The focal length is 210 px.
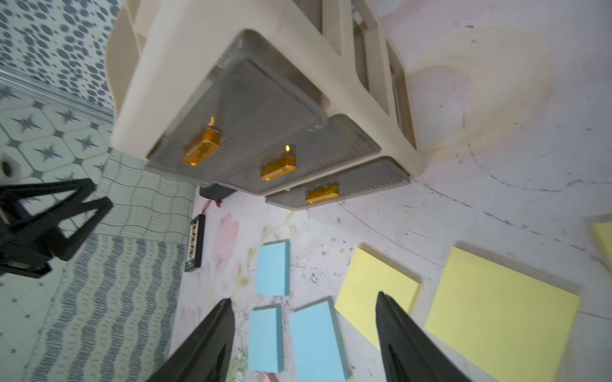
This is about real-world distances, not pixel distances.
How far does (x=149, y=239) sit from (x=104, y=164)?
24.1 cm

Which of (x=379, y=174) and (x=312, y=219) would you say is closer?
(x=379, y=174)

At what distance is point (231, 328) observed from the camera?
9.4cm

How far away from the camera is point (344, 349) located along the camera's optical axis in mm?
256

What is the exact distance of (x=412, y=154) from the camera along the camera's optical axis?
0.22 m

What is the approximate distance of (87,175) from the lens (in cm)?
59.6

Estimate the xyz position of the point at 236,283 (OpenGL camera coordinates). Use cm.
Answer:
(-13.9, -18.7, -44.7)

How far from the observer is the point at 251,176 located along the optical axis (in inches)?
9.51

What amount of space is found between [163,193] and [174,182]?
0.05m

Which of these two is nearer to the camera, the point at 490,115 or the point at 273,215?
the point at 490,115

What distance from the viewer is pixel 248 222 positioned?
477 mm

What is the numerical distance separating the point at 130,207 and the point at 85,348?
1.085 ft

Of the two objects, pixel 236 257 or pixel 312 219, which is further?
pixel 236 257

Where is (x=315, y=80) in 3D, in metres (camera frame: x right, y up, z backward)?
(0.007, 0.058, -0.124)

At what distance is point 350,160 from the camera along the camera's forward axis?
20.4 centimetres

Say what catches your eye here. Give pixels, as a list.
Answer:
- yellow notes (374,288)

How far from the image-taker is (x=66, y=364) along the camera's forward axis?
48.0 cm

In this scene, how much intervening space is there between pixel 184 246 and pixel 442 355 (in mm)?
810
